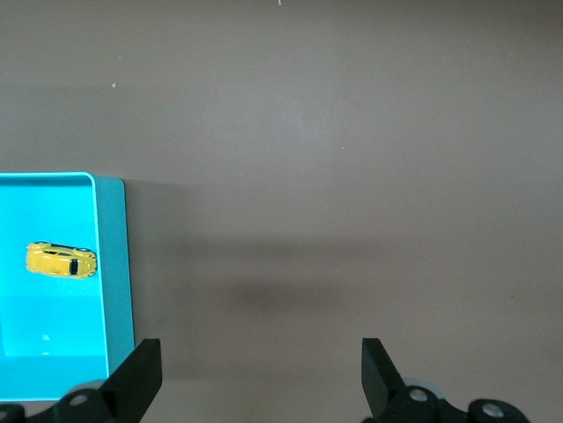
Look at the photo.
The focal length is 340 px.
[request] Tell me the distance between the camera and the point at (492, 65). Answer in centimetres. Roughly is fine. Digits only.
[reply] 52
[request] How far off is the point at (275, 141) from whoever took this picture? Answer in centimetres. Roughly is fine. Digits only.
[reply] 53
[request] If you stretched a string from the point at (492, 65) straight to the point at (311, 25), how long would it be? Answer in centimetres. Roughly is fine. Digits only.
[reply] 28
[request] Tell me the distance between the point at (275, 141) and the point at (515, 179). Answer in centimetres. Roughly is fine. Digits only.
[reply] 39
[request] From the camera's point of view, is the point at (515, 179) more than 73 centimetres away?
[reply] no
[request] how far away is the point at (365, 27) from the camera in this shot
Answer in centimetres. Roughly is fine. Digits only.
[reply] 51
